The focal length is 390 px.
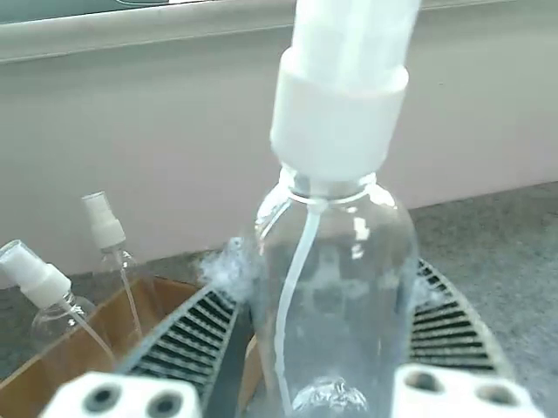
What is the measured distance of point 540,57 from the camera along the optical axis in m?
0.472

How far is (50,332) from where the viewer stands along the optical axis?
244 mm

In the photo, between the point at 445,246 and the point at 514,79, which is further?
the point at 514,79

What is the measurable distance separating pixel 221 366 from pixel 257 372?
21.7 centimetres

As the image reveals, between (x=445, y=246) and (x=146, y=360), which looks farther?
(x=445, y=246)

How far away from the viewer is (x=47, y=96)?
0.390 m

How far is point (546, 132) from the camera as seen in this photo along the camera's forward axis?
515 millimetres

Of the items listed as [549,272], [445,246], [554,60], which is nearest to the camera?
[549,272]

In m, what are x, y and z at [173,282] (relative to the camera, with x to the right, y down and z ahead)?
(-0.095, 0.068, 0.359)

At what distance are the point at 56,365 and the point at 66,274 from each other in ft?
0.788

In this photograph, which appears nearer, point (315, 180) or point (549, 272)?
point (315, 180)

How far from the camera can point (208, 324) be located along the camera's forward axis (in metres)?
0.095

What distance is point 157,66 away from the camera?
1.304ft

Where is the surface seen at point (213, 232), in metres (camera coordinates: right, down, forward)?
(-0.080, 0.030, 0.480)

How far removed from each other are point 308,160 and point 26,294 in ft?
0.742

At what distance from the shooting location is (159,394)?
0.071 metres

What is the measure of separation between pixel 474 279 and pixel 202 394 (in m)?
0.363

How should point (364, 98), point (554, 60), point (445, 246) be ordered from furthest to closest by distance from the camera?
1. point (554, 60)
2. point (445, 246)
3. point (364, 98)

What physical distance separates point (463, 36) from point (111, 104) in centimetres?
39.1

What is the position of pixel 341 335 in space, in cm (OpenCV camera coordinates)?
(1.5, 3.0, 9.3)

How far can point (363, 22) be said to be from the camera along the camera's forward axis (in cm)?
6.4

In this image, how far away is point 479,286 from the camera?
1.206 ft

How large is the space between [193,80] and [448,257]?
32.4 cm
